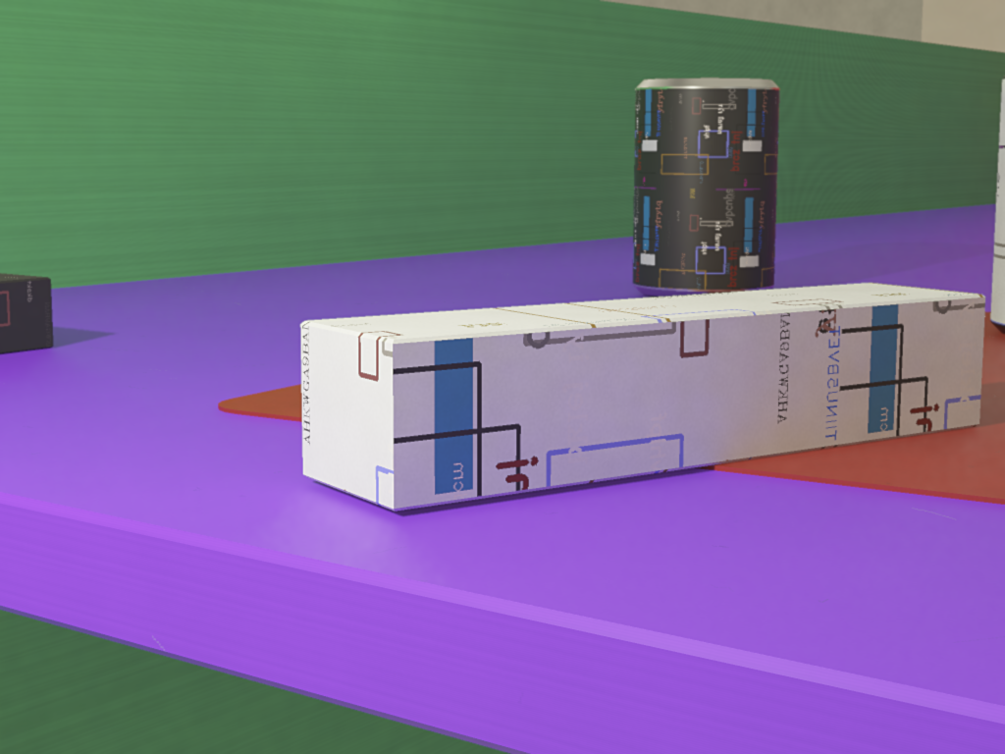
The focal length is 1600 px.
Tell me how far it is between the box near (628,387) and the can near (705,186).
=> 43.7 centimetres
Estimate depth: the spot at pixel (343,403).
=> 36.4 centimetres
Farther one, the can near (705,186) or the spot at pixel (763,429)?
=> The can near (705,186)
How far off is the box near (628,387) from whoever took this picture?
=> 38.1 centimetres
Which would the camera see as farther away: the spot at pixel (510,190) or the spot at pixel (590,442)?
=> The spot at pixel (510,190)
Give me the depth of the spot at pixel (307,352).
=> 37.7 centimetres
How far from the camera would you say the spot at pixel (836,606) is?
=> 28.5 centimetres
